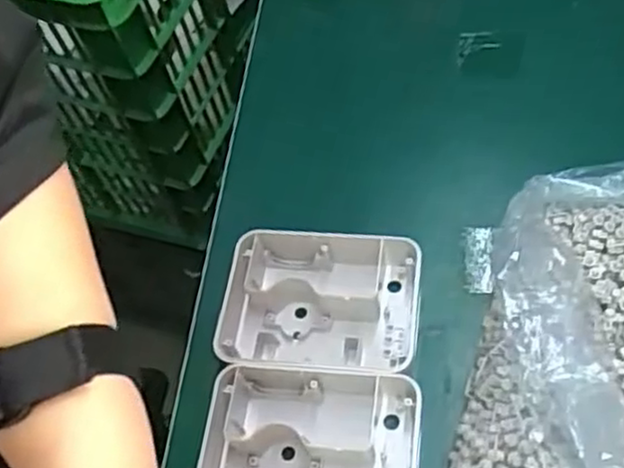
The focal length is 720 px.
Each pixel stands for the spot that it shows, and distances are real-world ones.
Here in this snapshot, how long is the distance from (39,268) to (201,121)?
56.2cm

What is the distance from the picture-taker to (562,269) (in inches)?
16.38

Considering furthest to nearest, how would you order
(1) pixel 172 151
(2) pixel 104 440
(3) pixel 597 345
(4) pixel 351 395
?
(1) pixel 172 151
(4) pixel 351 395
(3) pixel 597 345
(2) pixel 104 440

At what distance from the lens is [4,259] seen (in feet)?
0.904

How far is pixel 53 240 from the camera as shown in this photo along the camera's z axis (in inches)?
11.43

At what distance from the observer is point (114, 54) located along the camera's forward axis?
2.207 feet

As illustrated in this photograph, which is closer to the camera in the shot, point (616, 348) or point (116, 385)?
point (116, 385)

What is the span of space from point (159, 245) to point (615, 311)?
0.661 m

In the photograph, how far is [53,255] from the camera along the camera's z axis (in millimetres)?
289

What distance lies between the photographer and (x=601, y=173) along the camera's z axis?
468 millimetres

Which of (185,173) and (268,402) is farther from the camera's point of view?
(185,173)

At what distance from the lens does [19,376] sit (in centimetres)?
25.6

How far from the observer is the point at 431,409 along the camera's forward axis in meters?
0.459

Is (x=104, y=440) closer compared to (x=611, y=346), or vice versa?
(x=104, y=440)

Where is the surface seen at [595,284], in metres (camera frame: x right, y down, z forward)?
(0.179, 0.032, 0.445)

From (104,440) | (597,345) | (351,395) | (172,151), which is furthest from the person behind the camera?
(172,151)

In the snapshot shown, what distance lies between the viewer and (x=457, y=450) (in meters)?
0.428

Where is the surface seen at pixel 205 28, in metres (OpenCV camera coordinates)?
(-0.111, -0.217, 0.776)

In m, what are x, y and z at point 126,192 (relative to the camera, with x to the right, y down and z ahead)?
(-0.225, -0.051, 0.907)

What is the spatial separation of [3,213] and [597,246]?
1.168ft

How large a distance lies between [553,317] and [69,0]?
46.5 cm

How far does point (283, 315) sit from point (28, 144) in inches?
9.59

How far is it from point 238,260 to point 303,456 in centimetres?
13.9
